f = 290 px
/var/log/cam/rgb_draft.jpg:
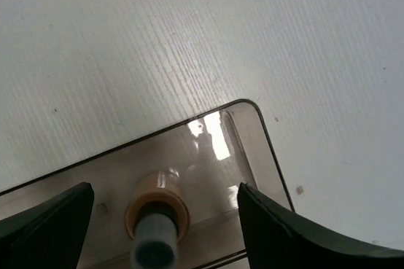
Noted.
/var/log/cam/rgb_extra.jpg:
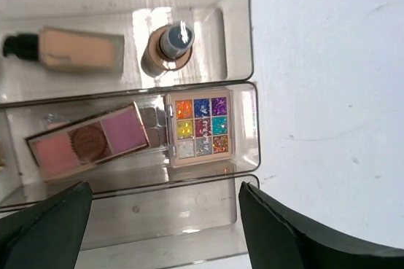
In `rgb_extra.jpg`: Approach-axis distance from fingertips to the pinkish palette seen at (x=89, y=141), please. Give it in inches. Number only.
3.8
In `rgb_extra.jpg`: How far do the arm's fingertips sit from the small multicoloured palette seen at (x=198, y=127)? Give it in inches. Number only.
5.6
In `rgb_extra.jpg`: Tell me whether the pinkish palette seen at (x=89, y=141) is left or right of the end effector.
left
